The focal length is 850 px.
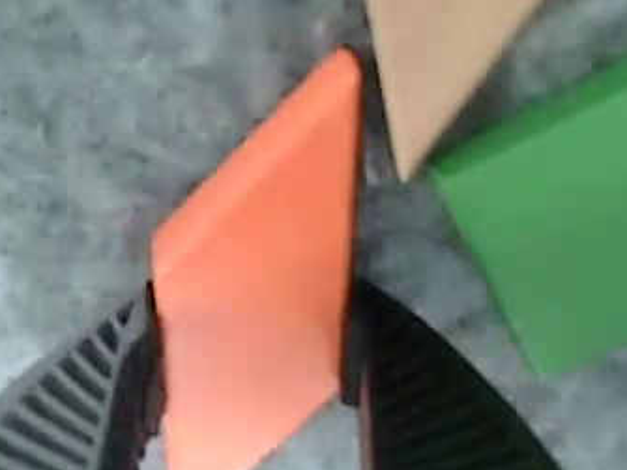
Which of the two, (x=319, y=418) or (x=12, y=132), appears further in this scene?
(x=319, y=418)

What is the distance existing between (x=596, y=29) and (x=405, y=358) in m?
0.04

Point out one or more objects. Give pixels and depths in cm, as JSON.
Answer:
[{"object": "orange parallelogram", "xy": [253, 293], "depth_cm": 10.7}]

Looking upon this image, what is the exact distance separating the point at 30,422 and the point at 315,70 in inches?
2.04

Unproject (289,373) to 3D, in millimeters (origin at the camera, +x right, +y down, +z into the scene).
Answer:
(-3, 18, 114)

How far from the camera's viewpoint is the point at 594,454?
140 millimetres

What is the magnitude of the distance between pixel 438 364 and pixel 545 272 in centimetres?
1.9

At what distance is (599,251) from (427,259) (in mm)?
22

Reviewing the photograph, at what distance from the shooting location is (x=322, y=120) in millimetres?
98

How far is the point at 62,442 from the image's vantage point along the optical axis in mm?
91

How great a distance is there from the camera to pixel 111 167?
10.7 centimetres

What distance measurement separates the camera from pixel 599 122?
10.1 cm

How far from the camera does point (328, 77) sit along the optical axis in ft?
0.32

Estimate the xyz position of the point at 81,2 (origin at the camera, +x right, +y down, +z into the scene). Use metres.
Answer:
(-0.027, -0.027, 0.095)

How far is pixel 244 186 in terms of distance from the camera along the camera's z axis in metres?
0.10

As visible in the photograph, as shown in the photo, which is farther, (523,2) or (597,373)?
(597,373)

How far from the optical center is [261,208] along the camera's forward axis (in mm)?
101
